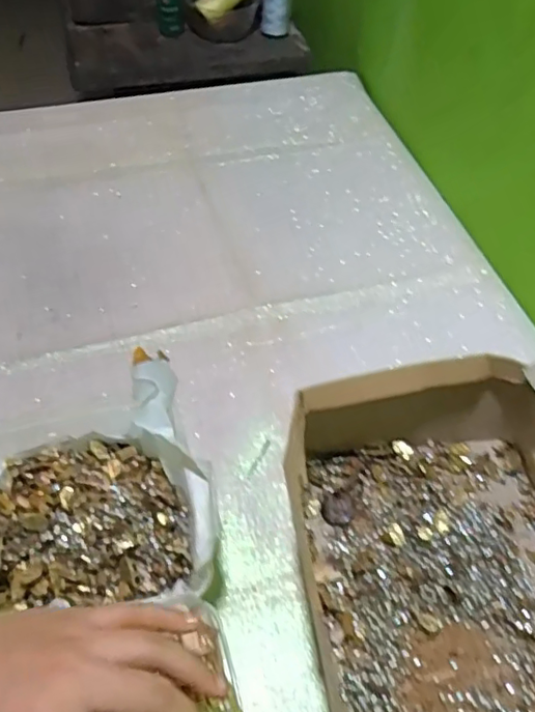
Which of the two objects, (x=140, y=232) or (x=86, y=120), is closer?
(x=140, y=232)

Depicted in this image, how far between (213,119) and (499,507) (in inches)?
23.11

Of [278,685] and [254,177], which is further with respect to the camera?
[254,177]

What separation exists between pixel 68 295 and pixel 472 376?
409mm

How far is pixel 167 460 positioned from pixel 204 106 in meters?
0.551

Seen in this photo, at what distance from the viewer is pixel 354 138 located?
78.7 centimetres

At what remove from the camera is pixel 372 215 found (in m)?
0.712

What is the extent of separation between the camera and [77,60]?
35.23 inches

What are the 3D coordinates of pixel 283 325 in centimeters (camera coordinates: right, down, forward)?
(1.6, -3.3, 61.4)

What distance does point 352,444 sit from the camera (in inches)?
20.36

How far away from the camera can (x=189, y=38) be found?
928 mm

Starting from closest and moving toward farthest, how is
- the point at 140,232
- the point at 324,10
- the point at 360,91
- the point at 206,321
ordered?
the point at 206,321 < the point at 140,232 < the point at 360,91 < the point at 324,10

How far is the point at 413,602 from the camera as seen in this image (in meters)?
0.459

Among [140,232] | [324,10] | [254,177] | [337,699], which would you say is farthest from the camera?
[324,10]

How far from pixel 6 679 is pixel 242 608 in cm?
21.2

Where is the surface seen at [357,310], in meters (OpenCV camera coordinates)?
(0.092, -0.049, 0.626)

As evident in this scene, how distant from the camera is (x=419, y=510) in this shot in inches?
19.41

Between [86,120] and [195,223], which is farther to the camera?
[86,120]

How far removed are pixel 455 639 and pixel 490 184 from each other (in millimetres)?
465

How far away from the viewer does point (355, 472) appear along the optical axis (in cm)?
51.7

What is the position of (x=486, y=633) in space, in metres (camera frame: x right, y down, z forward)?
(0.156, 0.196, 0.451)

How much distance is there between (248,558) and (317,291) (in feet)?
0.924

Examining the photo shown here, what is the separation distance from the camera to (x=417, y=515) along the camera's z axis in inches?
19.32
